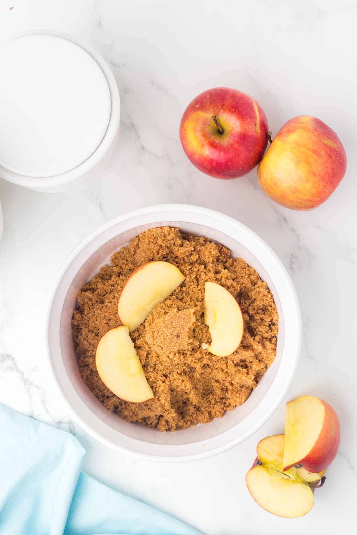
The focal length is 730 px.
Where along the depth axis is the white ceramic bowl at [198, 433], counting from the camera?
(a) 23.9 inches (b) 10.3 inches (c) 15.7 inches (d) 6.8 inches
(a) 23.9 inches
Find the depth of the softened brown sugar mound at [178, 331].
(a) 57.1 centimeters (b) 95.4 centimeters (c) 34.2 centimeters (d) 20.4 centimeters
(a) 57.1 centimeters
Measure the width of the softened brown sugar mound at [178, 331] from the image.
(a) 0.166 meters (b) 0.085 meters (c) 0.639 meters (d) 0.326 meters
(a) 0.166 meters
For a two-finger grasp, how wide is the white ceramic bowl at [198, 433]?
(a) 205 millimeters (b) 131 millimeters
(a) 205 millimeters
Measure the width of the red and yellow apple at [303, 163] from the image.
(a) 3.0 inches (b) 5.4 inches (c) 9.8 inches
(a) 3.0 inches
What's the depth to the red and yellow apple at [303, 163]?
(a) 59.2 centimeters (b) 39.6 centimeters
(a) 59.2 centimeters
